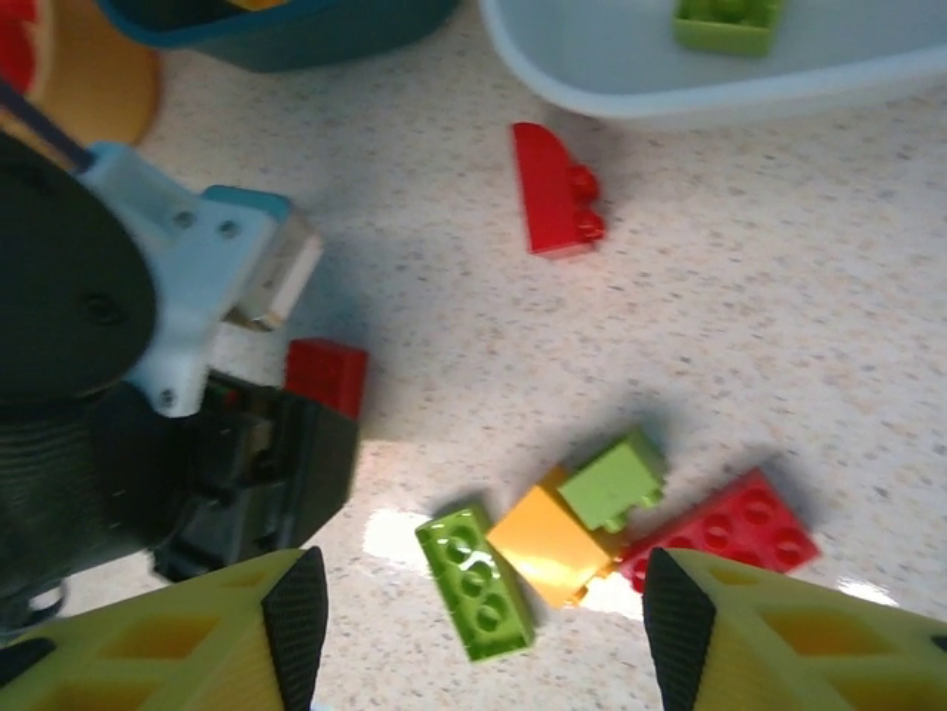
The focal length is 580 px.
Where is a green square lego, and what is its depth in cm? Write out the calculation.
Location: (481, 593)
Edges: (448, 515), (507, 653)
Apparent size = √((507 − 448)² + (653 − 515)²) = 150 px
Real size ≈ 6.3 cm
Distance = focal length × real size ÷ apparent size = 580 × 6.3 ÷ 150 = 24.4 cm
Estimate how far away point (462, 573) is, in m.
0.25
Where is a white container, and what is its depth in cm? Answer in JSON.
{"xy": [600, 58], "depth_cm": 22.1}
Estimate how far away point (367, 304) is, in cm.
27.3
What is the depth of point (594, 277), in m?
0.23
